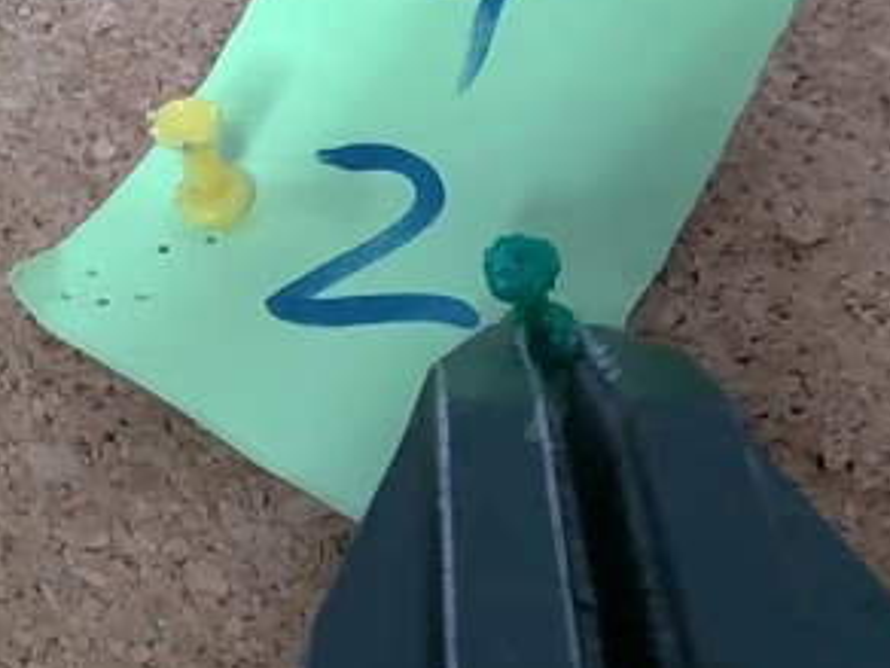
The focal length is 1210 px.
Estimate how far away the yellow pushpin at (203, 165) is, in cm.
12.4
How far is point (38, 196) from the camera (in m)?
0.124
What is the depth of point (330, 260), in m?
0.115
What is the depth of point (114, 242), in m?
0.119
